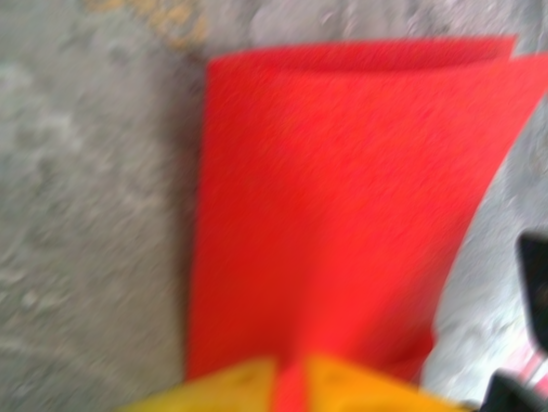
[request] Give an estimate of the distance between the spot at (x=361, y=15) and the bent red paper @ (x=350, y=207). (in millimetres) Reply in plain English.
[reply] Taking depth into account, the spot at (x=361, y=15) and the bent red paper @ (x=350, y=207) are 34 millimeters apart.
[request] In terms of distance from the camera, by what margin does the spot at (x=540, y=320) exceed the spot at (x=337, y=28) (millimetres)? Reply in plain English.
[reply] The range offset of the spot at (x=540, y=320) beyond the spot at (x=337, y=28) is 68 millimeters.
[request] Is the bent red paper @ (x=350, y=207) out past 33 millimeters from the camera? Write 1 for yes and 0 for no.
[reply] 1
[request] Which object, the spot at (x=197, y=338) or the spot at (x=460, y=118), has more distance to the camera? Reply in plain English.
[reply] Comparing the spot at (x=460, y=118) and the spot at (x=197, y=338), the more distant object is the spot at (x=460, y=118).
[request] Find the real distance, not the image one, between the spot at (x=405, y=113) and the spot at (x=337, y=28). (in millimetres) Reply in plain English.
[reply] The estimated distance from the spot at (x=337, y=28) to the spot at (x=405, y=113) is 22 millimeters.
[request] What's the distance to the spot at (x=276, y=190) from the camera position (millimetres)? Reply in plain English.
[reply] From the lens, the spot at (x=276, y=190) is about 68 millimeters away.
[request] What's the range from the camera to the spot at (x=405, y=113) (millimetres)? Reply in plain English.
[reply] From where the picture was taken, the spot at (x=405, y=113) is about 80 millimeters away.
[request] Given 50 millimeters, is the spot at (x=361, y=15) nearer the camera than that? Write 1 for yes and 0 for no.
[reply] 0
